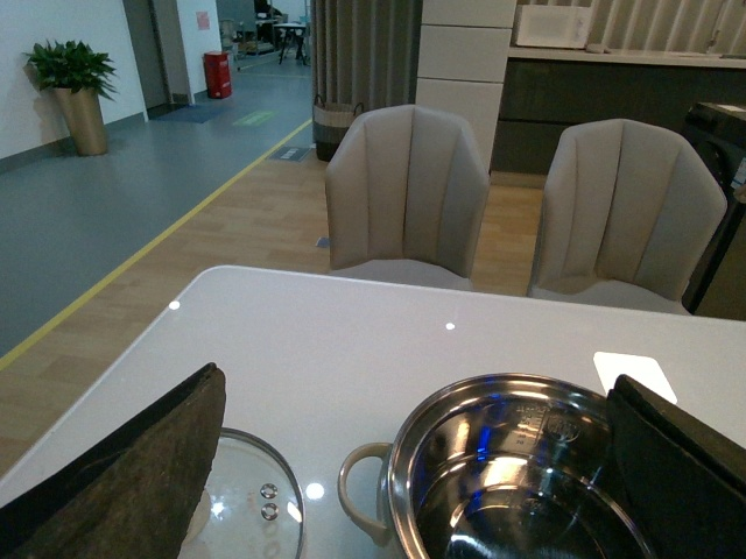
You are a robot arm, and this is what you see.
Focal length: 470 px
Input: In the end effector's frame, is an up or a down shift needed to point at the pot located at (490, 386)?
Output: down
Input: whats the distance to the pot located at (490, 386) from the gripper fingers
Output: 327 millimeters
